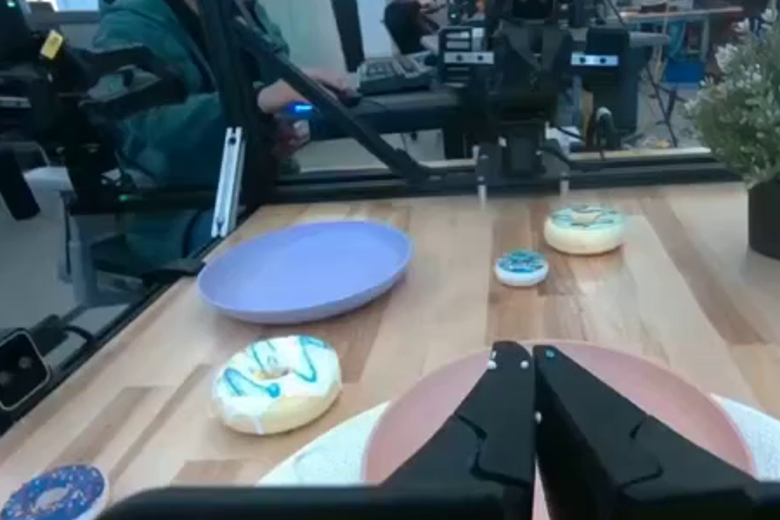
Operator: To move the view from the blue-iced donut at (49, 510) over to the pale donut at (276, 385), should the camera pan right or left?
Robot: Right.
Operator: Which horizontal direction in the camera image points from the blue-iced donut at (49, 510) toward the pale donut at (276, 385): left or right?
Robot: Right.
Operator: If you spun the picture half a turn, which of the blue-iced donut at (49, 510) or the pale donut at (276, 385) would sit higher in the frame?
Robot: The blue-iced donut.
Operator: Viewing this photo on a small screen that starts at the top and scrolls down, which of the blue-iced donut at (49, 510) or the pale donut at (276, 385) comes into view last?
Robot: The blue-iced donut.
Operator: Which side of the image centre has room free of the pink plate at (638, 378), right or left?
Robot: Left.
